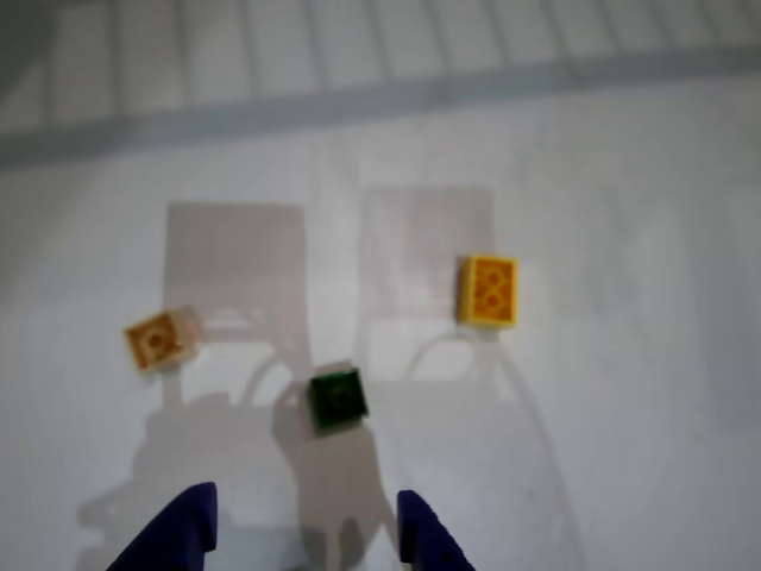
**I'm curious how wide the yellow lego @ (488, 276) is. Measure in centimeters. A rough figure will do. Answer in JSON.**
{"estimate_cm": 2}

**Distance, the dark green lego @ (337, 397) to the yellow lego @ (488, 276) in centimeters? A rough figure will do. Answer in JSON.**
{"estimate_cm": 7}

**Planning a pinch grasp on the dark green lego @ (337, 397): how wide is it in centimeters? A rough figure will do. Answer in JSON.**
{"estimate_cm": 2}

